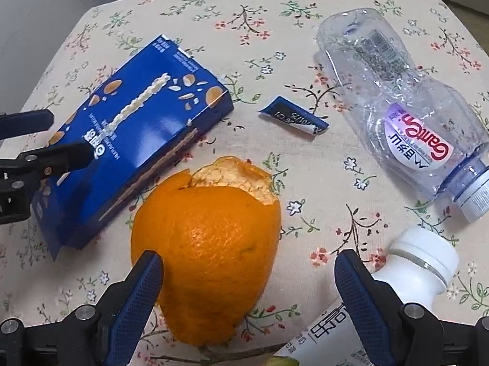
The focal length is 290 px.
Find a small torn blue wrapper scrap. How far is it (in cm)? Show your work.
Position in the image: (292, 121)
Opposite edges: (268, 104), (325, 130)
Size in pixels = √((325 − 268)² + (130 − 104)²) = 63 px
Actual size ≈ 4.3 cm
Depth = focal length × actual size / size in pixels = 290 × 4.3 / 63 = 19.8 cm
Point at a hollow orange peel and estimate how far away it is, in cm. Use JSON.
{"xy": [210, 252], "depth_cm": 12.4}
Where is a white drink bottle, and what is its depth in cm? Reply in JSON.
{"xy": [322, 365], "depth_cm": 10.6}
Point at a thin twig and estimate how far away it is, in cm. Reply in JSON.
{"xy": [216, 355], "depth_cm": 14.6}
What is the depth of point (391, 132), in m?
0.159
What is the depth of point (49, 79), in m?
0.255
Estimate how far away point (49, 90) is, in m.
0.246
